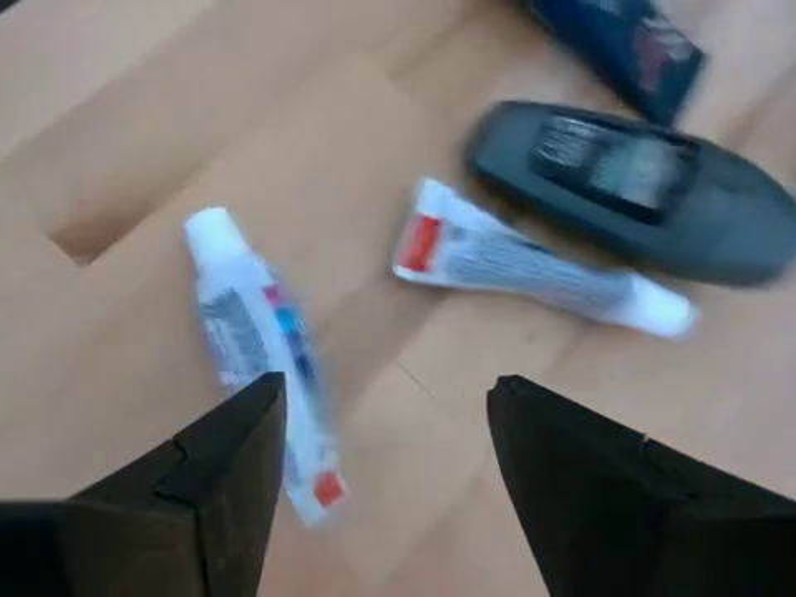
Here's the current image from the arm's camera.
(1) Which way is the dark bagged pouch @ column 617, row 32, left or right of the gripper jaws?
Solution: The dark bagged pouch @ column 617, row 32? right.
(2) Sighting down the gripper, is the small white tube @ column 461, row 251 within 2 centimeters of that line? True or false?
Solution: false
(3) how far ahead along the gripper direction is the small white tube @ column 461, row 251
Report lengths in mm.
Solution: Still 77 millimeters.
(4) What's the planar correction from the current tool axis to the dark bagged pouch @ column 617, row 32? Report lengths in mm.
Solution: Move 100 millimeters to the right and 82 millimeters up.
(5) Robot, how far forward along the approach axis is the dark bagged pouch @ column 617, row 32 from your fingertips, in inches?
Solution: Still 5.4 inches.
